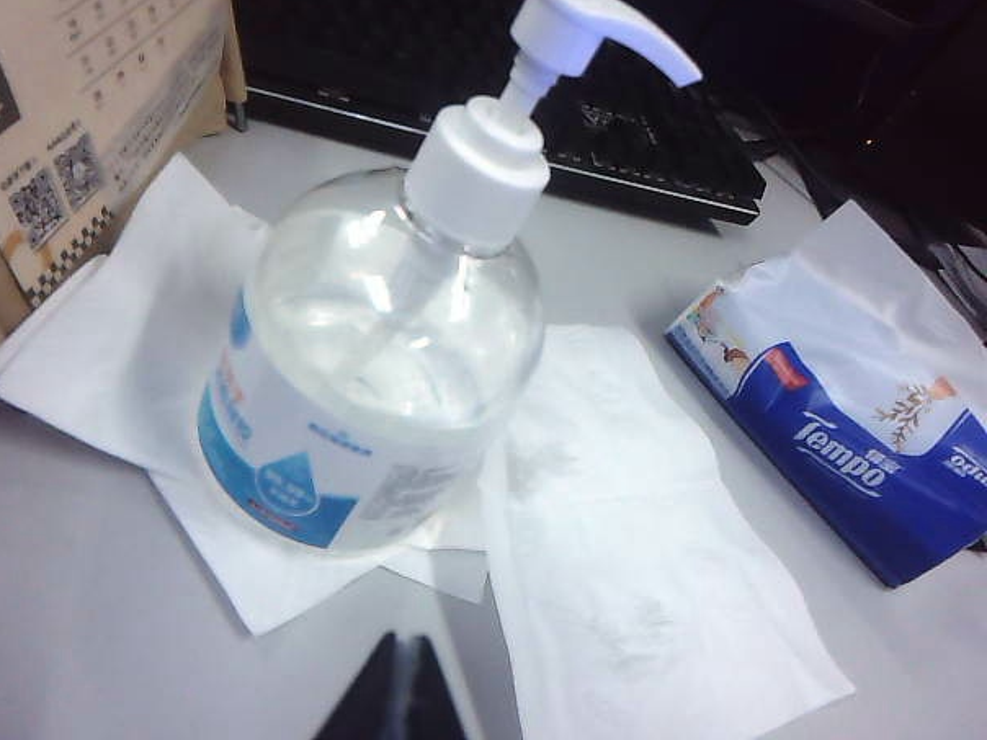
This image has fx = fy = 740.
Prompt: Exercise: find the lateral displacement from the fingertips to the larger flat white sheet at pixel (646,593). Use inches. A rough figure will do. Leave out the unit. Count left as positive. Answer "skip" if you can't see it.
Response: -3

Prompt: Give a pixel on the blue Tempo tissue dispenser, and its distance along the optical axis in inches. Answer "skip" if you can't see it.
Response: (847,432), 13 inches

